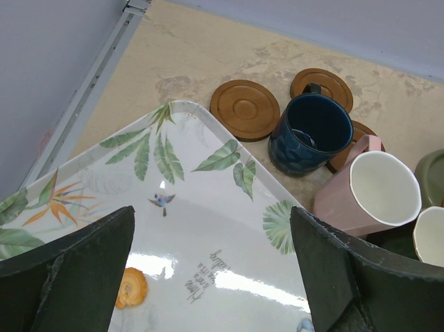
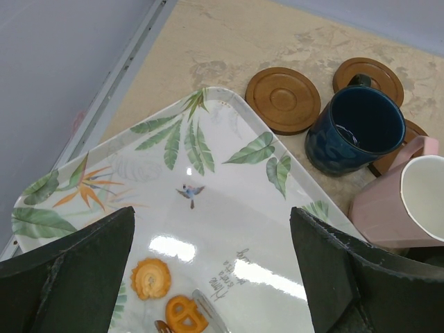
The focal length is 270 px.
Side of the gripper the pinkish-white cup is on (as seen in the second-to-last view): right
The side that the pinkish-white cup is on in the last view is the right.
